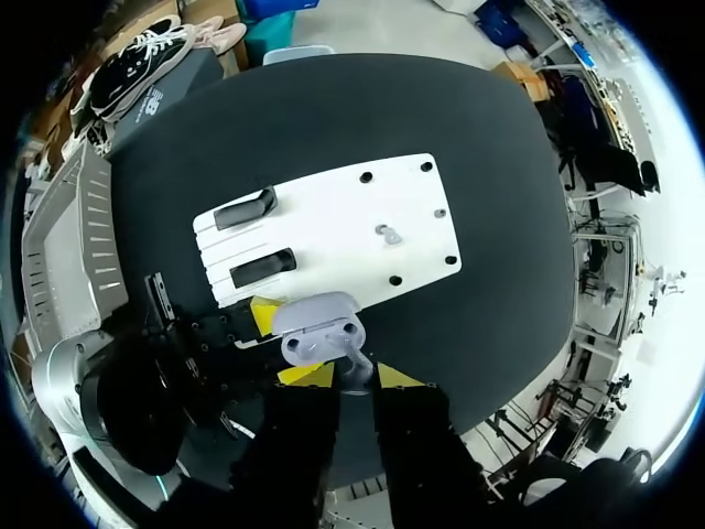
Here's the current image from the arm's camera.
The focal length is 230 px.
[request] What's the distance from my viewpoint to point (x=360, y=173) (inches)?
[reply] 9.5 inches from the camera.
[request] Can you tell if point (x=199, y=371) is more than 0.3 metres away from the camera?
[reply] No
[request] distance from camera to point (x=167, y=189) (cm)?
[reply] 19.8 centimetres or so.
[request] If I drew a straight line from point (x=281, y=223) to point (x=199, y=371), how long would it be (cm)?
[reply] It's about 16.5 centimetres.
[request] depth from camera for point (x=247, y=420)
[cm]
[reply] Close to 25.8 centimetres.
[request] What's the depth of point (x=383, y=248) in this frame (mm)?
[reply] 260 millimetres, roughly.
